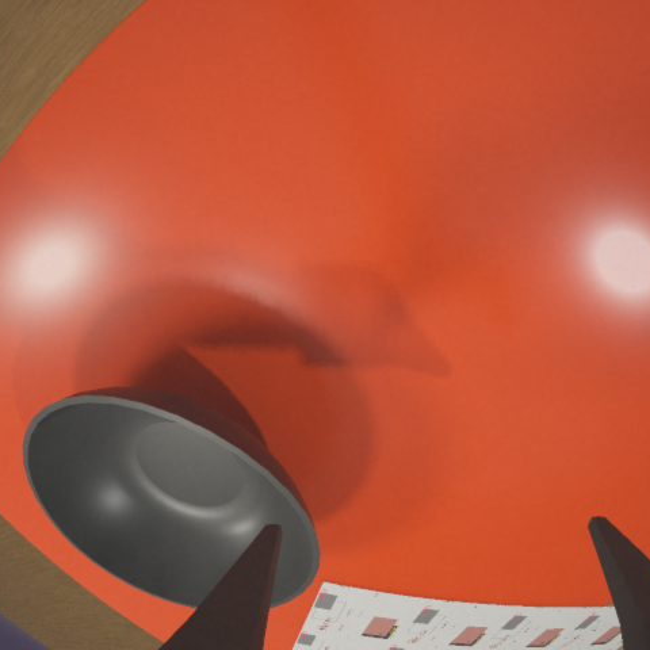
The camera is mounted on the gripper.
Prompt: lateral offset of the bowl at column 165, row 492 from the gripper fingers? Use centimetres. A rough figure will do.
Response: 13 to the left

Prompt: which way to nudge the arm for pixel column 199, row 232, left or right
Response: left

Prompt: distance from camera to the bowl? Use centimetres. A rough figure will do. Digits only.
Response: 21

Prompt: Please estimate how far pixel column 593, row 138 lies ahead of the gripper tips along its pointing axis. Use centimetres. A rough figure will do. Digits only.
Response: 6

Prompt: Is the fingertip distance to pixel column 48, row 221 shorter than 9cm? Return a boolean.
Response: false

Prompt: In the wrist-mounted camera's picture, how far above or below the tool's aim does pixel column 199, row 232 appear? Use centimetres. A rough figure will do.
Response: 7 up

